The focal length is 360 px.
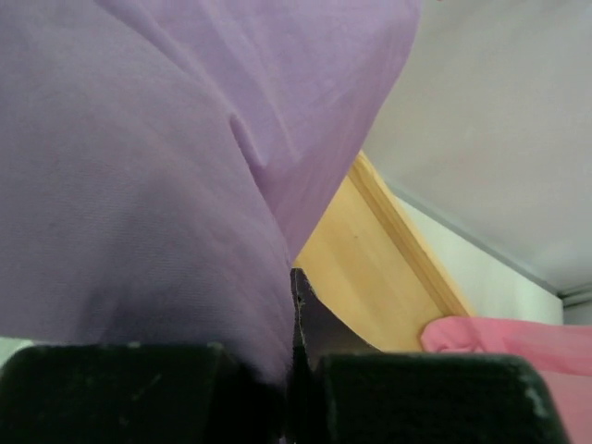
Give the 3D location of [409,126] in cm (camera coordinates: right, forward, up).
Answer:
(18.9, 60.1, 16.4)

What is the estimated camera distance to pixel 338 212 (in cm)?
60.8

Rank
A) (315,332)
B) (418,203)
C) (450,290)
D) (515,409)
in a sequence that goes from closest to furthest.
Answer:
1. (515,409)
2. (315,332)
3. (450,290)
4. (418,203)

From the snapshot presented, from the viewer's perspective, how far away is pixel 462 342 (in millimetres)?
550

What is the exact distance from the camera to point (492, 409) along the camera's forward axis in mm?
30

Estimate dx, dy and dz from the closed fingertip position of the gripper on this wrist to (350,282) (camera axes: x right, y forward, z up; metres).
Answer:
(0.087, 0.408, -0.068)

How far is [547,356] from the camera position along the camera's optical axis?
1.578 ft

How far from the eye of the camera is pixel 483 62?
19.10 inches

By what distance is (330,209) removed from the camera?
0.60 m

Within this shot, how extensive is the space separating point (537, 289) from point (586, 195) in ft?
0.75

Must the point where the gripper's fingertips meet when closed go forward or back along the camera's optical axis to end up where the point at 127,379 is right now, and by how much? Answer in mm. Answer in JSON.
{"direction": "back", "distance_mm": 118}

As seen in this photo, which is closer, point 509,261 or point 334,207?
point 334,207

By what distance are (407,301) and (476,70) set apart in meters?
0.35

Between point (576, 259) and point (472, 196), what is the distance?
0.24m

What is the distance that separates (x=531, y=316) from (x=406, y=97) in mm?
475

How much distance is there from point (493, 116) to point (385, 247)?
0.847 feet

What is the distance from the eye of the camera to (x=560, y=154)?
1.776 ft

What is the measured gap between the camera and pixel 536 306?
2.279 feet

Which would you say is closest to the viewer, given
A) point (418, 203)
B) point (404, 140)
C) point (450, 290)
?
point (450, 290)

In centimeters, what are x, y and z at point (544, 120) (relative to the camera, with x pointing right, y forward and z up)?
(35.6, 51.3, 14.9)

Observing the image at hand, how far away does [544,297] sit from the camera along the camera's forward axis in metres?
0.72

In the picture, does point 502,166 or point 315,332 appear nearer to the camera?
point 315,332

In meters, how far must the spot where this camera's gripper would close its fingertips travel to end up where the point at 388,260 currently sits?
0.48

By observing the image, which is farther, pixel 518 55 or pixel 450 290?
pixel 450 290

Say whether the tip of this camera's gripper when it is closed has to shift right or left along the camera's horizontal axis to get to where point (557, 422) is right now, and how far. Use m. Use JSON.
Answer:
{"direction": "right", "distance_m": 0.026}

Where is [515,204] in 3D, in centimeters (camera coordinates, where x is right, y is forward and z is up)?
(39.0, 63.7, 3.6)

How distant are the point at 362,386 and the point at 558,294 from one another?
0.90 m
